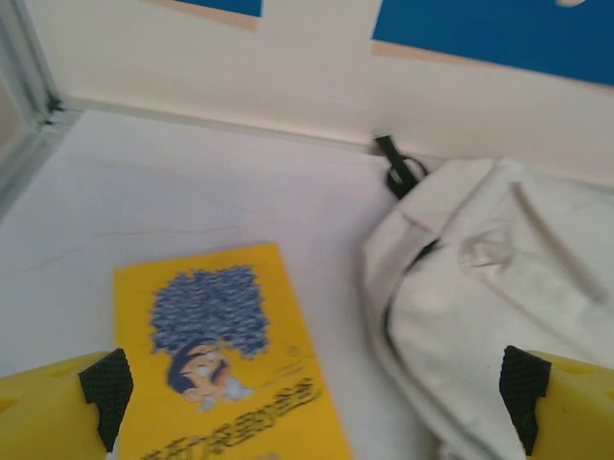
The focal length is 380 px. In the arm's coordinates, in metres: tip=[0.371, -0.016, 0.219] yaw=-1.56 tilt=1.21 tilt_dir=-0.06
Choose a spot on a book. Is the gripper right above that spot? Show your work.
Book: at (221, 365)
Where the gripper would land: below the picture
Offset right in the picture ≈ -0.036 m
Offset up in the picture ≈ 0.074 m
Picture right, in the arm's axes = (cos(yaw), sin(yaw)) = (cos(-1.56), sin(-1.56)) = (0.011, -1.000)
Picture up, in the arm's axes = (-sin(yaw), cos(yaw)) = (1.000, 0.011)
Move = offset right * picture right + offset up * picture up = -0.036 * (0.011, -1.000) + 0.074 * (1.000, 0.011) = (0.074, 0.037) m
Target = tip + move = (0.371, -0.016) + (0.074, 0.037) = (0.445, 0.021) m
Distance to move = sqrt(0.074^2 + 0.037^2) = 0.083 m
Lined up (within 0.02 m)? 0.083 >= 0.02, so no
